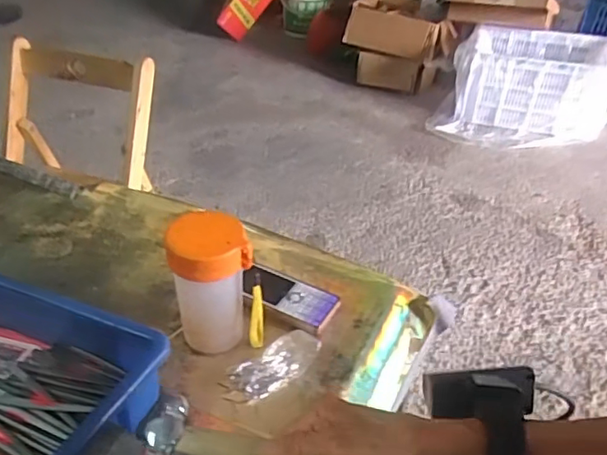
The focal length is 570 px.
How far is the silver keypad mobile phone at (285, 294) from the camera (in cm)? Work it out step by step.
Edge pixels: (242, 276), (334, 313)
Actual size across the line of sight ≈ 10.8 cm
Apparent size = sqrt((334 - 242)^2 + (313 - 276)^2) = 99 px
Depth = focal length * actual size / apparent size = 570 * 10.8 / 99 = 62.2 cm
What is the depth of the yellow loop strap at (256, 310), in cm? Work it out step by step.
Edge pixels: (256, 272), (256, 348)
Actual size across the line of sight ≈ 7.3 cm
Apparent size = 348 - 272 = 76 px
Depth = focal length * actual size / apparent size = 570 * 7.3 / 76 = 54.8 cm
